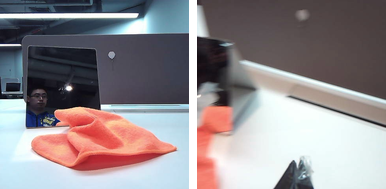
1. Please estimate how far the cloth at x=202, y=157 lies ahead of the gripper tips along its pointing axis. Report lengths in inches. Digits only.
6.6
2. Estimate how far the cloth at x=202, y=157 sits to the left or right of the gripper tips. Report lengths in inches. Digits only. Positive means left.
+8.4
